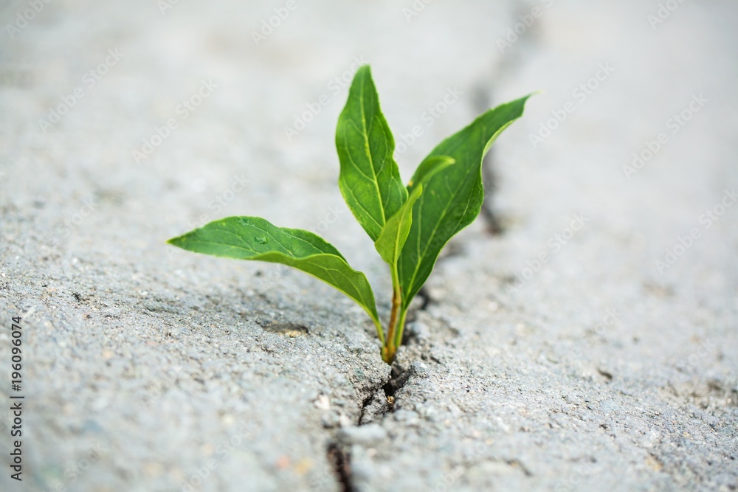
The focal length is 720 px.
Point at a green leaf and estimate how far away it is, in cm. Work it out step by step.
Pixel: (451, 196)
Endpoints: (402, 305), (526, 96)
Apparent span = sqrt((526 - 402)^2 + (305 - 96)^2) = 243 px
True span ≈ 5.9 cm
Distance = focal length * true span / apparent span = 720 * 5.9 / 243 = 17.5 cm
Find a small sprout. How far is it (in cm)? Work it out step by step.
Pixel: (377, 207)
Endpoints: (185, 248), (525, 104)
Apparent span = sqrt((525 - 185)^2 + (248 - 104)^2) = 369 px
True span ≈ 8.8 cm
Distance = focal length * true span / apparent span = 720 * 8.8 / 369 = 17.2 cm
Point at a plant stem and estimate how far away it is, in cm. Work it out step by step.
Pixel: (392, 319)
Endpoints: (389, 364), (395, 265)
Apparent span = sqrt((395 - 389)^2 + (364 - 265)^2) = 99 px
True span ≈ 2.5 cm
Distance = focal length * true span / apparent span = 720 * 2.5 / 99 = 18.2 cm
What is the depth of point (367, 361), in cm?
18.3
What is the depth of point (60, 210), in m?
0.22
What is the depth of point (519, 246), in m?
0.24
